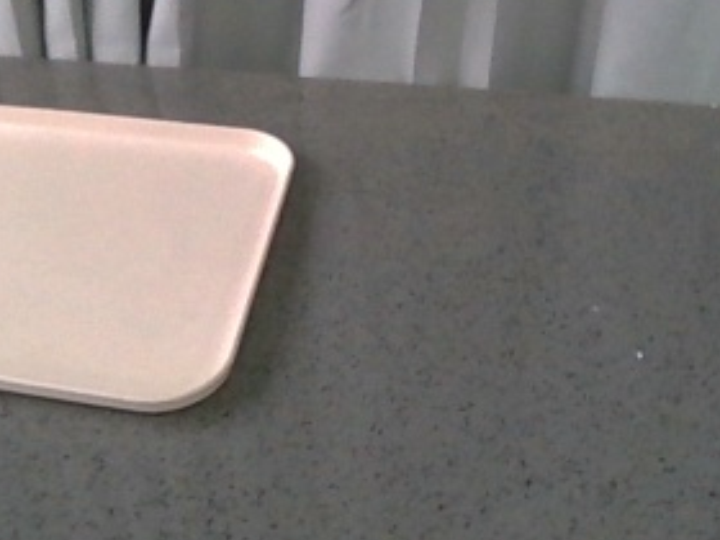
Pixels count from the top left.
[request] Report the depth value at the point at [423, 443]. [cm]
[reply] Maybe 43 cm.
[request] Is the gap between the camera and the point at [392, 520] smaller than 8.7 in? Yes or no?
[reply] no
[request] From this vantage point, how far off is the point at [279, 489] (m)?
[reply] It's about 0.40 m away.
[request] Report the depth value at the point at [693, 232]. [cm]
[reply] Estimated at 56 cm.
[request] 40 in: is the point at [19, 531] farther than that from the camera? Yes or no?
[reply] no
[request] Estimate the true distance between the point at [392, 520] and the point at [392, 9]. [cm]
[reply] Best guess: 35 cm.
